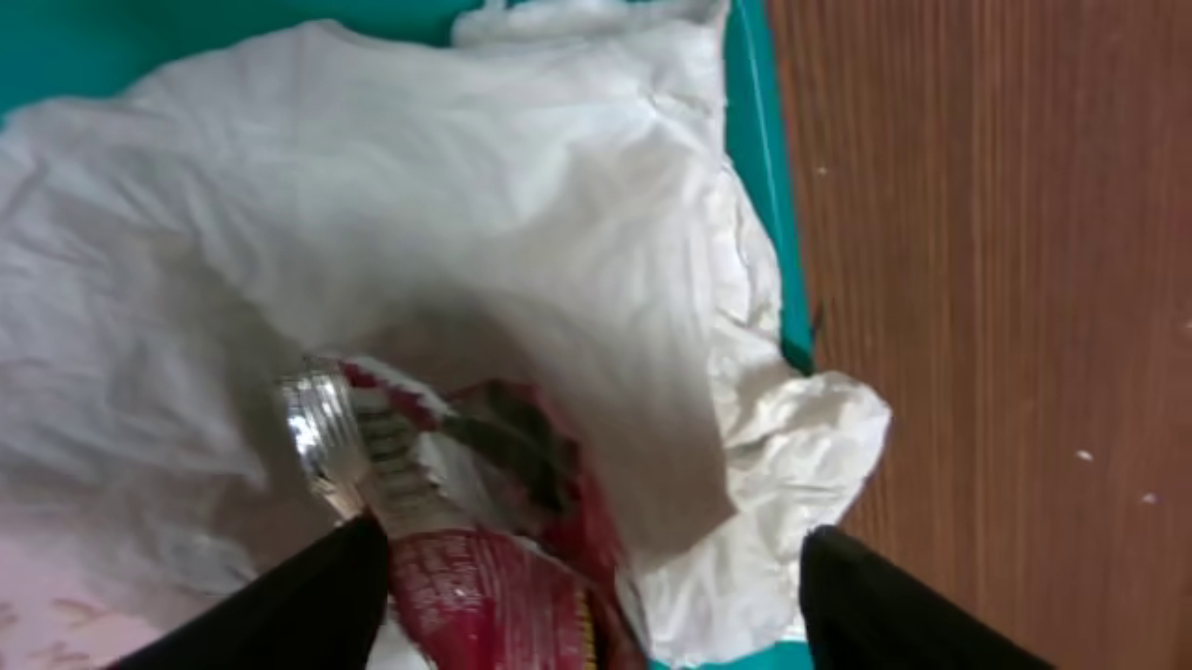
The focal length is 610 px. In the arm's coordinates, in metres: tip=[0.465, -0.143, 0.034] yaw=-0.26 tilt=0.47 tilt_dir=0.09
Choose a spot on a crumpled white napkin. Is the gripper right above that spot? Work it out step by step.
Crumpled white napkin: pixel (466, 205)
Going straight down, the gripper lands at: (588, 546)
Error right in the image ≈ -0.012 m
Error up in the image ≈ 0.053 m
Image right, in the arm's axes = (cos(yaw), sin(yaw)) = (cos(-0.26), sin(-0.26)) = (0.966, -0.257)
Image up, in the arm's axes = (-sin(yaw), cos(yaw)) = (0.257, 0.966)
Move = error right × image right + error up × image up = -0.012 × (0.966, -0.257) + 0.053 × (0.257, 0.966) = (0.002, 0.054) m
Target = tip + move = (0.465, -0.143) + (0.002, 0.054) = (0.467, -0.089) m
Length of the move = √(0.002² + 0.054²) = 0.054 m
Lined up (within 0.02 m)? 0.054 ≥ 0.02, so no
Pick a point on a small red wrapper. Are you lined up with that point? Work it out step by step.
Small red wrapper: pixel (474, 557)
Going straight down, the gripper lands at: (588, 546)
Error right in the image ≈ -0.017 m
Error up in the image ≈ -0.001 m
Image right, in the arm's axes = (cos(yaw), sin(yaw)) = (cos(-0.26), sin(-0.26)) = (0.966, -0.257)
Image up, in the arm's axes = (-sin(yaw), cos(yaw)) = (0.257, 0.966)
Move = error right × image right + error up × image up = -0.017 × (0.966, -0.257) + (-0.001) × (0.257, 0.966) = (-0.017, 0.003) m
Target = tip + move = (0.465, -0.143) + (-0.017, 0.003) = (0.448, -0.140) m
Length of the move = √((-0.017)² + 0.003²) = 0.017 m
Lined up (within 0.02 m)? 0.017 < 0.02, so yes
